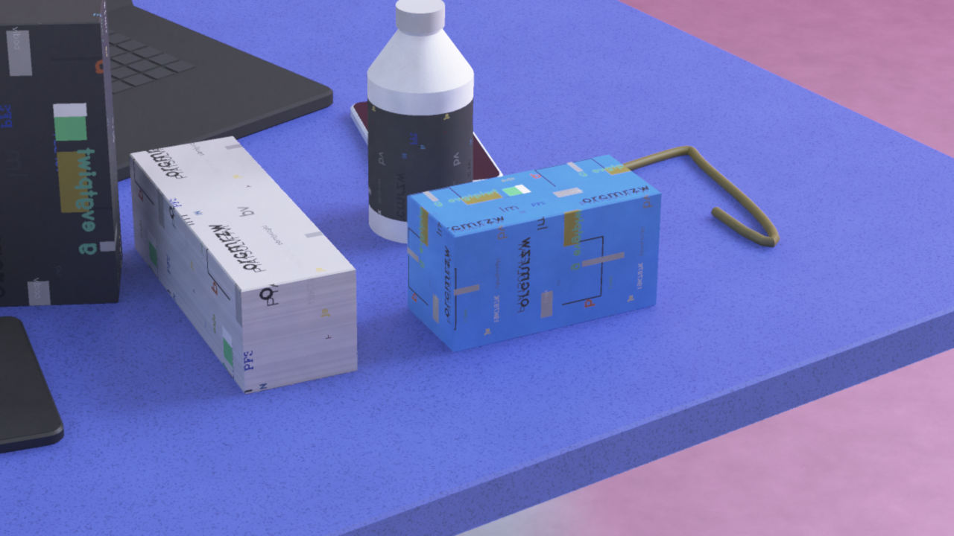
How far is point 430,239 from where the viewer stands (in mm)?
1362

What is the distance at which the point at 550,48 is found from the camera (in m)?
1.793

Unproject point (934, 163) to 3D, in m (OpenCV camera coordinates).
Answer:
(0.309, -0.071, 1.610)

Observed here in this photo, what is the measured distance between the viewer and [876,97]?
3.623 metres

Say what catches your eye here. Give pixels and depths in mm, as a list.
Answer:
- box (244,264): 1318 mm

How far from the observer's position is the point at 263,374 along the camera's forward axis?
131.8 centimetres

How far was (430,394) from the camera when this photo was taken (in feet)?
4.336

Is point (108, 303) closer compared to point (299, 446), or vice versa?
point (299, 446)

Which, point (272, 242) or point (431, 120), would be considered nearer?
point (272, 242)

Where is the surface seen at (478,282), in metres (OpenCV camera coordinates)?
(0.001, 0.008, 1.352)

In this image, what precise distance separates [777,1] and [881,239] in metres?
2.542

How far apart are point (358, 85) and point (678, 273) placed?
36.3 cm

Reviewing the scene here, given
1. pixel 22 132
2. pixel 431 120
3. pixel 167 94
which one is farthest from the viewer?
pixel 167 94

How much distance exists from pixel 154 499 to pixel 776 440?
5.166 feet

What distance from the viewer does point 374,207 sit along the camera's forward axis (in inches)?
58.95

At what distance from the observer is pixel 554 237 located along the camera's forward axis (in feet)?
4.474

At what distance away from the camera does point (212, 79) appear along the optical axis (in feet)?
5.577

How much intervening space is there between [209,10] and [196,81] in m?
0.175
